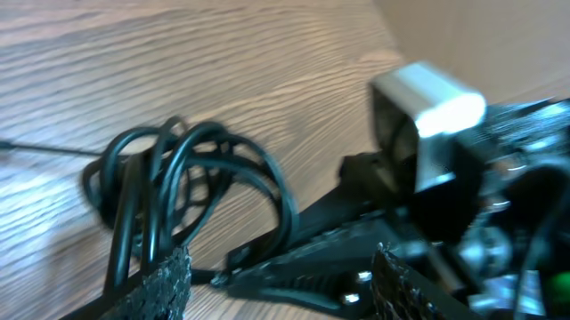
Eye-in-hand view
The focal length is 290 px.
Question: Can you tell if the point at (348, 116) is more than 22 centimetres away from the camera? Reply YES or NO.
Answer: YES

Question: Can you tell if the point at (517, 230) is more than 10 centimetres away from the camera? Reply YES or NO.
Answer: YES

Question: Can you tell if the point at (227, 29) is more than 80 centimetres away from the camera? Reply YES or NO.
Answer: NO

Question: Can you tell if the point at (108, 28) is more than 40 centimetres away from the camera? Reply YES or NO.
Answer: NO

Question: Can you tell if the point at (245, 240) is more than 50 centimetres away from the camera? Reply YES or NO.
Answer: NO

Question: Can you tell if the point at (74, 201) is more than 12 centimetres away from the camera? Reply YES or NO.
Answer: YES

